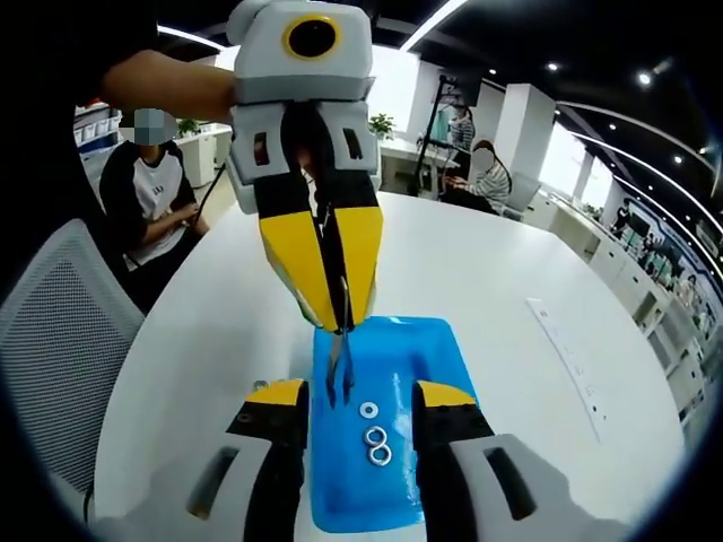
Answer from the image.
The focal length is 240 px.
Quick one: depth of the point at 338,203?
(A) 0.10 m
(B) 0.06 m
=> A
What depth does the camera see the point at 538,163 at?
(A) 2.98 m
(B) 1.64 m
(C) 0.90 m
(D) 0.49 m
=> A
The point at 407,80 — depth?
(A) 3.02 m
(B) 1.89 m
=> A
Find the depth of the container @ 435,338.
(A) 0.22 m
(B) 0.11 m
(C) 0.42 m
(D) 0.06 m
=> A
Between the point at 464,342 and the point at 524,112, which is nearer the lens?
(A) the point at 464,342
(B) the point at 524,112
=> A
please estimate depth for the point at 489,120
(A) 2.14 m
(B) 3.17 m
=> B
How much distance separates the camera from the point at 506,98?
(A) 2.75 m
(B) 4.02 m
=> A
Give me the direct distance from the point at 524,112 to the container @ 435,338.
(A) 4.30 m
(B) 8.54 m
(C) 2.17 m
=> A
